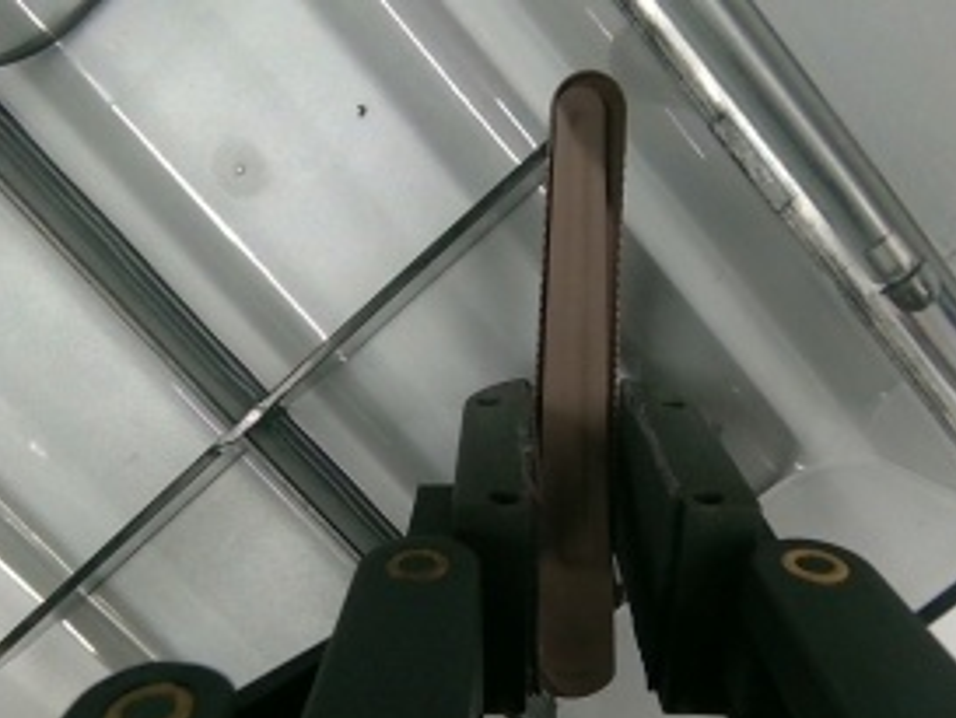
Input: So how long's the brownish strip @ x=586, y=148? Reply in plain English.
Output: It comes to about 7.0 cm.
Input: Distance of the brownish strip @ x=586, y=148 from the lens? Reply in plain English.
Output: Maybe 8.5 cm.
